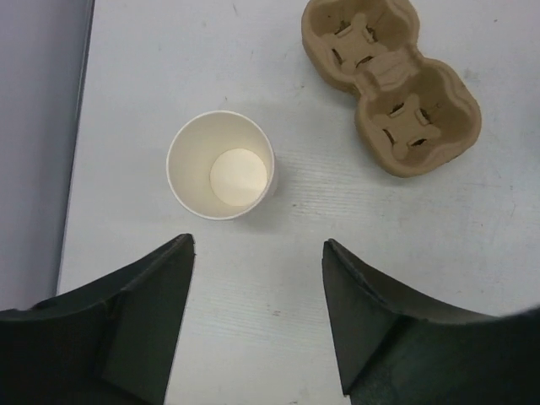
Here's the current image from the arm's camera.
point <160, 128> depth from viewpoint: 42 centimeters
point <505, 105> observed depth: 37 centimeters
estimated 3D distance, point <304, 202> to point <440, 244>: 16 centimeters
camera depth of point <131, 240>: 42 centimeters
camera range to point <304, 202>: 40 centimeters
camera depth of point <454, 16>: 39 centimeters
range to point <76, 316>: 6 centimeters
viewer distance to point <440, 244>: 38 centimeters
